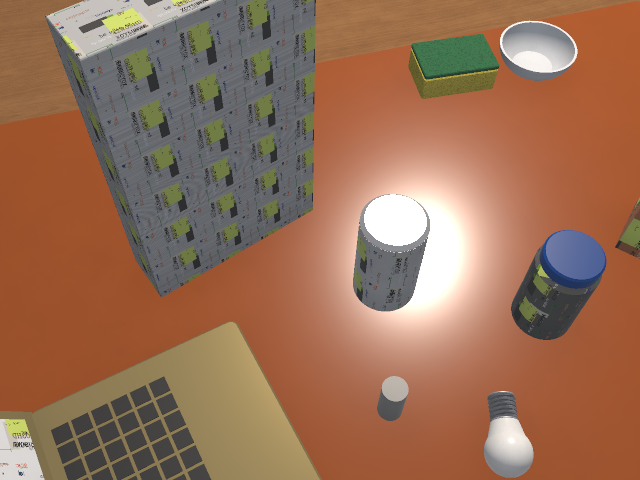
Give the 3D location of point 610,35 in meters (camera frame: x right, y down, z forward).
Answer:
(0.405, -0.285, 0.990)

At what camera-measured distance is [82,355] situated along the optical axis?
0.71 metres

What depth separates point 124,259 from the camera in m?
0.77

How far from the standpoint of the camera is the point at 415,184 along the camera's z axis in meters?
0.83

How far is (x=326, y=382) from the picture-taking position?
2.280ft

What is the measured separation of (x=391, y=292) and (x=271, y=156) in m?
0.18

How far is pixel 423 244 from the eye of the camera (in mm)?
653

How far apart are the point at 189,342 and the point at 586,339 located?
403mm

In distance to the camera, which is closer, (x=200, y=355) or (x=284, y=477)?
(x=284, y=477)

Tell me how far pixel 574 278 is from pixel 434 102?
1.186 ft

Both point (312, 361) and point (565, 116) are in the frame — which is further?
point (565, 116)

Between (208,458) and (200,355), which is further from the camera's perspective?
(200,355)

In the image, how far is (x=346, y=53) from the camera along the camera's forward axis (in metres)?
2.01

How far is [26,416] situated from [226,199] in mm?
273

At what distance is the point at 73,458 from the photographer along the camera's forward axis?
0.64 meters

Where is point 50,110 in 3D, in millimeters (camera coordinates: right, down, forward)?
(-711, -341, 1870)

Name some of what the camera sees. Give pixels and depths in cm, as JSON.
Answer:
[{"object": "jar", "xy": [558, 284], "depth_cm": 64.3}, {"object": "bowl", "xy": [537, 50], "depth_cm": 96.1}]

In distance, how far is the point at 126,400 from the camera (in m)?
0.67
